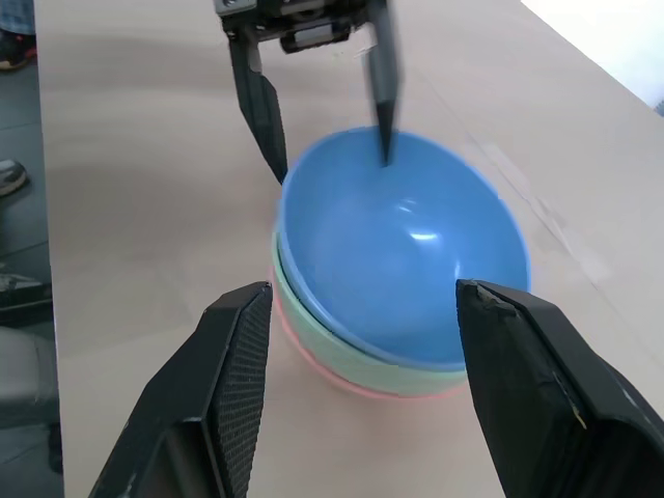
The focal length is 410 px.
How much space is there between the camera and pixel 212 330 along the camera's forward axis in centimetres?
7.2

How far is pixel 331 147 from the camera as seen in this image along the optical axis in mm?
220

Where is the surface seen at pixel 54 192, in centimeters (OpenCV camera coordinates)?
(-18.3, -3.8, 27.4)

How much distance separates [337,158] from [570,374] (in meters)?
0.183

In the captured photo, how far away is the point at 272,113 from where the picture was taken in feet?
0.703

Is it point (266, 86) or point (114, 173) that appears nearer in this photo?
point (266, 86)

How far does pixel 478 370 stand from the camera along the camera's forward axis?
0.085 metres

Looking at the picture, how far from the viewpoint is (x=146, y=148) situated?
318 mm

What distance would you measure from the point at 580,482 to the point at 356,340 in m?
0.107

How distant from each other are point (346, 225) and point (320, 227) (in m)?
0.020

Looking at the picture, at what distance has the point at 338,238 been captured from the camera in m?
0.246

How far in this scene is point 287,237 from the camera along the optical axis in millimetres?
194

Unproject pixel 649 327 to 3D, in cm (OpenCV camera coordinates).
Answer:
(28.2, 6.8, 35.2)

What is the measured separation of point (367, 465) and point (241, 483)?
17.5 centimetres

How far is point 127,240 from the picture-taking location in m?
0.269

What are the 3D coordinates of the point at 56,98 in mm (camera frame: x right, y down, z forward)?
(-217, -122, 327)

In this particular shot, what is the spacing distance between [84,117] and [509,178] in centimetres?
39.5

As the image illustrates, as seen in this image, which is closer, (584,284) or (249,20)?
(249,20)

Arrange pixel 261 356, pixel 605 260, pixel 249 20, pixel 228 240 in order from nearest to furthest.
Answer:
pixel 261 356, pixel 249 20, pixel 228 240, pixel 605 260

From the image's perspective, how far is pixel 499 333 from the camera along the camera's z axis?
0.075 metres

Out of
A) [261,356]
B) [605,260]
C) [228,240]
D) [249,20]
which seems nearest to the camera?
[261,356]

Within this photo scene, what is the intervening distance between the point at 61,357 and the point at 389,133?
0.217 m

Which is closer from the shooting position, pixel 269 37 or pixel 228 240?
pixel 269 37
